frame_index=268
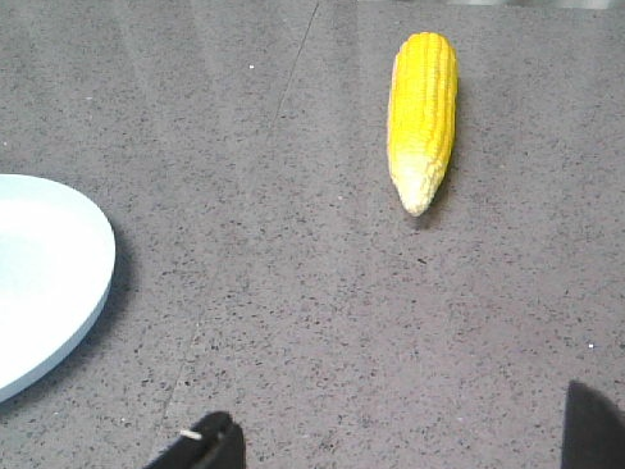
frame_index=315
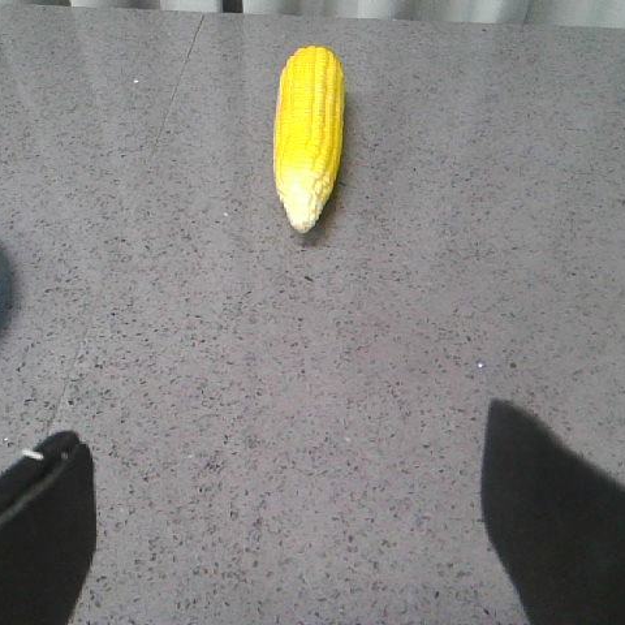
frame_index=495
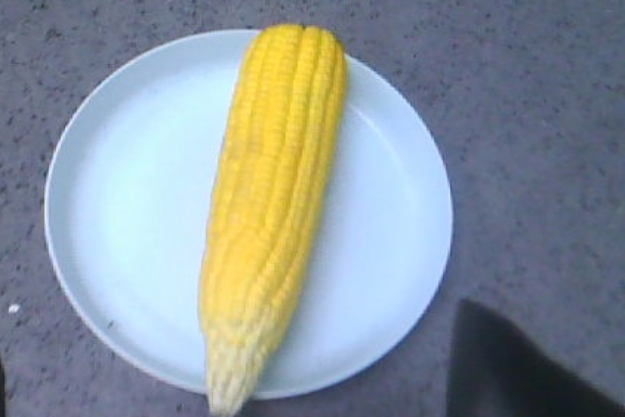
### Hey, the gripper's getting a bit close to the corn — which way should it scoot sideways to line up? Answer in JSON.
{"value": "right"}

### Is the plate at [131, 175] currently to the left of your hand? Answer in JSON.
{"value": true}

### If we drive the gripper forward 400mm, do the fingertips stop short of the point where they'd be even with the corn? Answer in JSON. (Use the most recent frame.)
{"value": false}

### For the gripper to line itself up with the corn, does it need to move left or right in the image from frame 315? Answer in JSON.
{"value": "right"}

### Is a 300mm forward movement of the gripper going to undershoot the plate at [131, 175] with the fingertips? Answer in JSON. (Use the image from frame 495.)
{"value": false}

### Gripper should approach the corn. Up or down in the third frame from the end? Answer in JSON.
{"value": "up"}

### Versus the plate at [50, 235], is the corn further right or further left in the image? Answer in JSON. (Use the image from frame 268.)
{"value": "right"}

